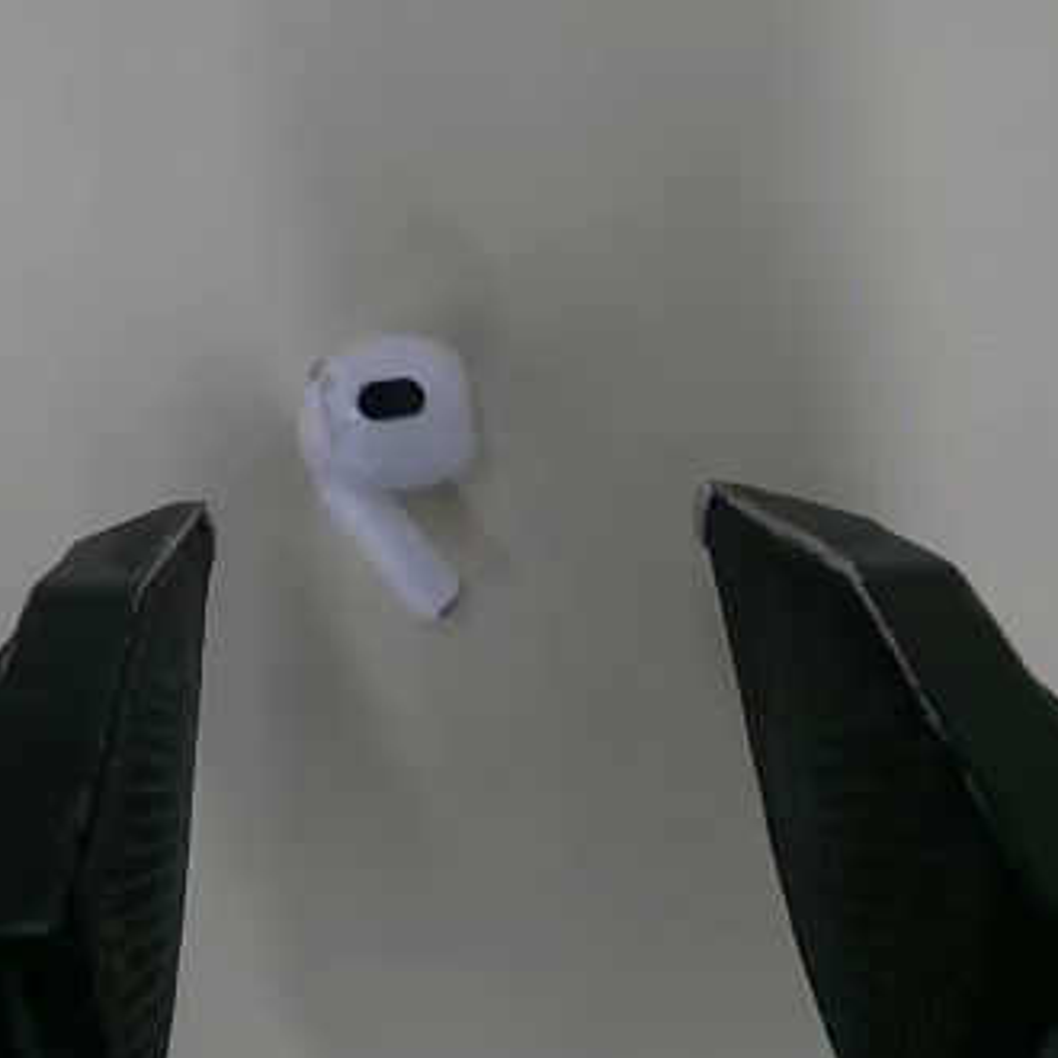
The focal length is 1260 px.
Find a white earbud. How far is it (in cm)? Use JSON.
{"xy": [389, 424], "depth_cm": 11.1}
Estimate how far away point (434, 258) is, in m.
0.11
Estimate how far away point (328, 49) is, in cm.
10.9
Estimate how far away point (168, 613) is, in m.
0.08
